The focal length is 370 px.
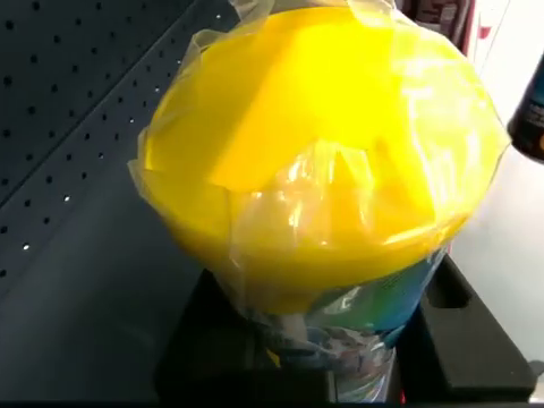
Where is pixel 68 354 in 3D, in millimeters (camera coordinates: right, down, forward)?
(-140, 104, 265)

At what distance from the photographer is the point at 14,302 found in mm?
294

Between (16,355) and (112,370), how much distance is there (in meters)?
0.072

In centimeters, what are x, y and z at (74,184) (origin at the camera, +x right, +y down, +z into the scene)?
(-17.3, -1.7, 34.0)

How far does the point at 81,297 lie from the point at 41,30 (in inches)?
7.92

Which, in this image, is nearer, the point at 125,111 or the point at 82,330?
the point at 82,330

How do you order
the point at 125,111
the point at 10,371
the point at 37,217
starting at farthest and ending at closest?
the point at 125,111 → the point at 37,217 → the point at 10,371

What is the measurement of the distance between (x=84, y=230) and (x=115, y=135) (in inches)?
3.97

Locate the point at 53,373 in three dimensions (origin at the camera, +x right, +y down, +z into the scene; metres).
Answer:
(-0.147, 0.115, 0.258)

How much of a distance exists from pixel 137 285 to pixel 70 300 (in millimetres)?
50

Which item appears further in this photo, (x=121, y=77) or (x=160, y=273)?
(x=121, y=77)

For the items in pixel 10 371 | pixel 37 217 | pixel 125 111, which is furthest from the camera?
pixel 125 111

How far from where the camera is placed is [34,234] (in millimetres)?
312

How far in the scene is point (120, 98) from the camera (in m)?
0.375

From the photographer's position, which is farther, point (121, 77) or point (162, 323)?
point (121, 77)

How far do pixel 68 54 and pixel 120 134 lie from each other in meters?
0.088

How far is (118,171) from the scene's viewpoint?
36.9cm

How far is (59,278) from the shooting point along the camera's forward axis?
30.3 cm

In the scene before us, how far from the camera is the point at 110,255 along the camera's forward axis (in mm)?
310

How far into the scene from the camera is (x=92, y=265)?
306mm

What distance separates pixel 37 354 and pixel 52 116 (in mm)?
181

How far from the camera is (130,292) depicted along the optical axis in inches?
11.31

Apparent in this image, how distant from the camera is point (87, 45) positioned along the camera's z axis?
32.8 cm
